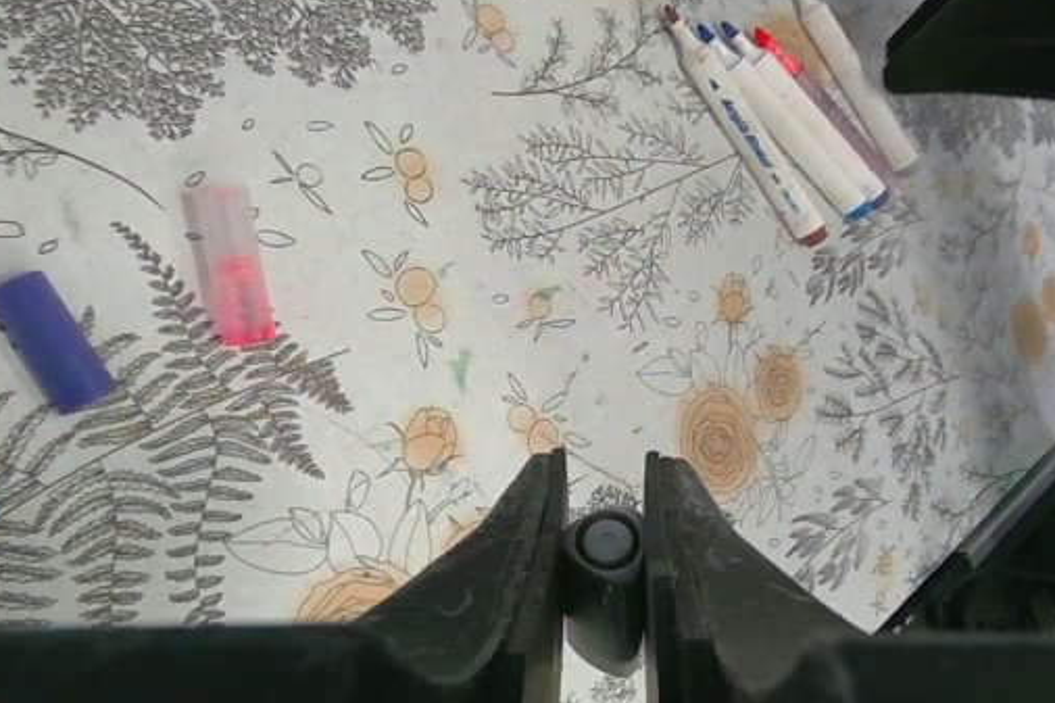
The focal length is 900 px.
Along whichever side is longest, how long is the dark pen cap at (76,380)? 3.1 centimeters.
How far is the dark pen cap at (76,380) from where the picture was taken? 19.3 centimeters.
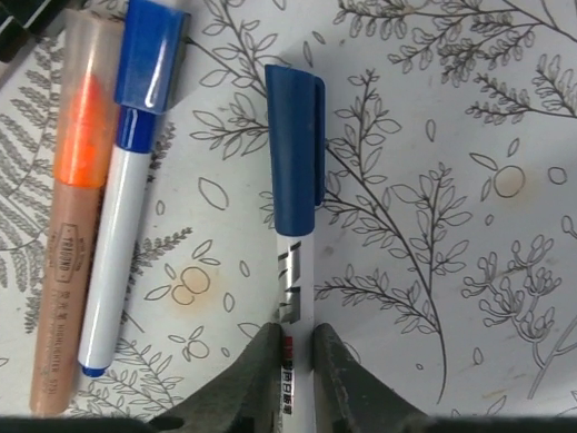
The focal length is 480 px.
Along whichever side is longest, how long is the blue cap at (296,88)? 4.1 centimeters.
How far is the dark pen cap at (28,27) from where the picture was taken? 10.2 centimeters.
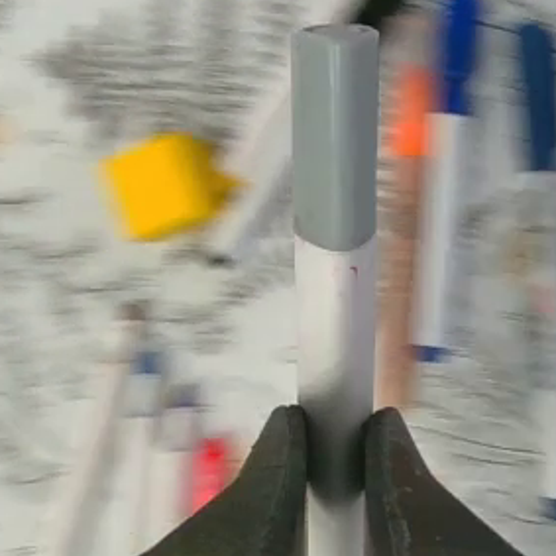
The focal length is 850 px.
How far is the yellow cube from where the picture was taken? 24.4 centimeters.
